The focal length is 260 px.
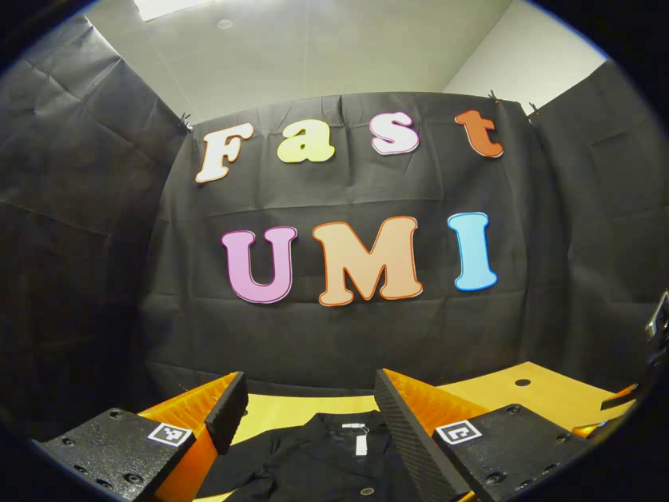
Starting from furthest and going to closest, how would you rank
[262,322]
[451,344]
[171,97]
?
[171,97], [262,322], [451,344]

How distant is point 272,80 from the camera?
1.704 m

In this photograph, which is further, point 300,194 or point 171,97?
point 171,97

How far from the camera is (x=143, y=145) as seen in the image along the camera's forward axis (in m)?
0.693

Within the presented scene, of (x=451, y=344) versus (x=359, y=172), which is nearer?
(x=451, y=344)

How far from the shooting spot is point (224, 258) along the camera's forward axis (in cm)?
86.5

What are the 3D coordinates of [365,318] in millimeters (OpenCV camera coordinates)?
(99, 237, 756)

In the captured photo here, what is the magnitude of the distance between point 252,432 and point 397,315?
56.1 cm

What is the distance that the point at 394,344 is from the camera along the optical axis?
73.0 cm

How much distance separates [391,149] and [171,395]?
1.403 meters

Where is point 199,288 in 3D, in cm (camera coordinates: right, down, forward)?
(-51.8, 16.4, 86.5)

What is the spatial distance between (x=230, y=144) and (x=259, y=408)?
3.747 feet

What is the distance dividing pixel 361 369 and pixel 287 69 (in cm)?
237.3

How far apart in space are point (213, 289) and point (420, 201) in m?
0.805

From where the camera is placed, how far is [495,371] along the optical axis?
650 millimetres

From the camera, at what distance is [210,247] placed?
2.906ft

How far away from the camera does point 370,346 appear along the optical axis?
741mm

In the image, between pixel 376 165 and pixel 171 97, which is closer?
pixel 376 165

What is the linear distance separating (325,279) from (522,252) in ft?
2.238

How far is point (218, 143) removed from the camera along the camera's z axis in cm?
96.6

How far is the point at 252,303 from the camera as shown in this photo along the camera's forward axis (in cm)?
81.7

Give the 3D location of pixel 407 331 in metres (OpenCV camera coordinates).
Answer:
(0.231, 0.282, 0.730)

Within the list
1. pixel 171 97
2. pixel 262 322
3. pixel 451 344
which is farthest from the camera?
pixel 171 97
